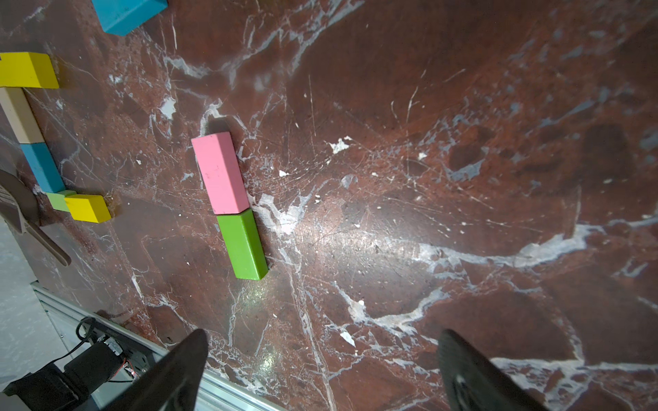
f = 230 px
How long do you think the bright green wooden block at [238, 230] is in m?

About 0.059 m

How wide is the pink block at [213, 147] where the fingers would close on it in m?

About 0.032 m

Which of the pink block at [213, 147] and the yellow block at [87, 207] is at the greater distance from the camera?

The yellow block

